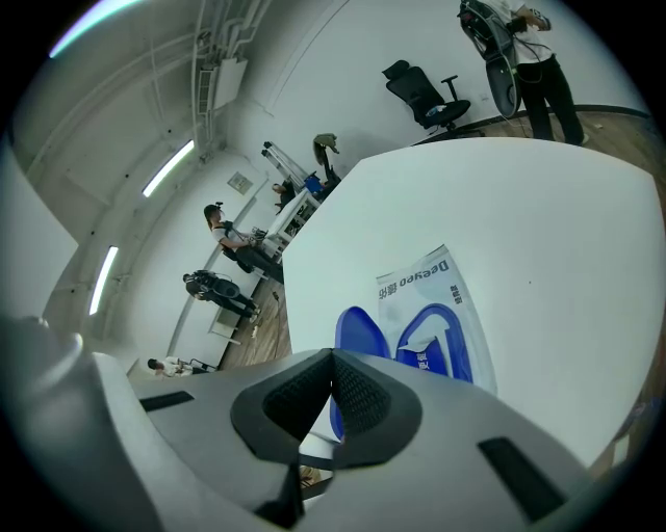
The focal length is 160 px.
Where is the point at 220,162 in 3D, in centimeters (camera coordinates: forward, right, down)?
(296.1, -284.3, -272.9)

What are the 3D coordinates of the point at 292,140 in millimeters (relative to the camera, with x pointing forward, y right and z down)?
(2547, -806, -2603)

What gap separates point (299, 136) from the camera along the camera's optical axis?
2427 mm

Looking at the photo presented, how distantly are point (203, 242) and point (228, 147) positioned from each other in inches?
101.97

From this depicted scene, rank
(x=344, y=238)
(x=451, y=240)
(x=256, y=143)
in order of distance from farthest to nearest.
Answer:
(x=256, y=143)
(x=344, y=238)
(x=451, y=240)

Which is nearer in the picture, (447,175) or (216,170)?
(447,175)

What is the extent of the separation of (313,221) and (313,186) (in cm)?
187.5

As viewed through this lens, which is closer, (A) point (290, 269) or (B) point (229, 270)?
(A) point (290, 269)

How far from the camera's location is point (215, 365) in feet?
9.55

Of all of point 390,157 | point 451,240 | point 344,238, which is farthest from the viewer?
point 390,157

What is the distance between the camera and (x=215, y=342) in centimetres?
295.7

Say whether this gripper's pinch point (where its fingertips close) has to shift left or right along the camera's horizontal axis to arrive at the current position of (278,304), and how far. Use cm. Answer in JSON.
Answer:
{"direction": "left", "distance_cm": 86.7}

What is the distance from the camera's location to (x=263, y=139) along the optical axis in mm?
2681

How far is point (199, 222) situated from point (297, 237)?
383.5cm

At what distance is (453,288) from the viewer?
15.2 centimetres

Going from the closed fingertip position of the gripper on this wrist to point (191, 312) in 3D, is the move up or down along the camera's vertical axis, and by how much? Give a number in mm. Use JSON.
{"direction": "down", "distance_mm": 840}

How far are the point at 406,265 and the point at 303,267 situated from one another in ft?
1.07

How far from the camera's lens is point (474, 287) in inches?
5.40

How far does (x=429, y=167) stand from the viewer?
11.45 inches

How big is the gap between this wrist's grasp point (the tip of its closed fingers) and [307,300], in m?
0.26

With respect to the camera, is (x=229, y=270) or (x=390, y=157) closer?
(x=390, y=157)

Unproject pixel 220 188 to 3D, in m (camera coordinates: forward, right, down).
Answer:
(3.090, -2.773, -2.024)

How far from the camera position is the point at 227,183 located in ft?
10.38

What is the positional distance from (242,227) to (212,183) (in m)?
1.35

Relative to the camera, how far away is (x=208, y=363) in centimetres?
281.0

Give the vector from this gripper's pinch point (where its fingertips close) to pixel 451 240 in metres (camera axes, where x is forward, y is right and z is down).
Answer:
(0.078, 0.169, -0.095)

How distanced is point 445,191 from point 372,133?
2.66 metres
